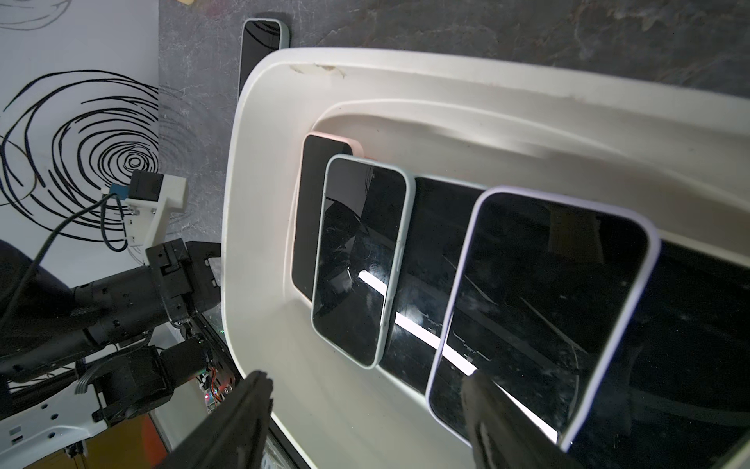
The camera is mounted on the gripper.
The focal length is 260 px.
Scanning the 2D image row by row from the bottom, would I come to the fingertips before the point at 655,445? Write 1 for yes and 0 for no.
0.
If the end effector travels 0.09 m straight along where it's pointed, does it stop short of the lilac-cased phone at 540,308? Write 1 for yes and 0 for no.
0
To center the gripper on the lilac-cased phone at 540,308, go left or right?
Going by the photo, right.
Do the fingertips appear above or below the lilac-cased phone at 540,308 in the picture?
In the picture, the fingertips are below the lilac-cased phone at 540,308.
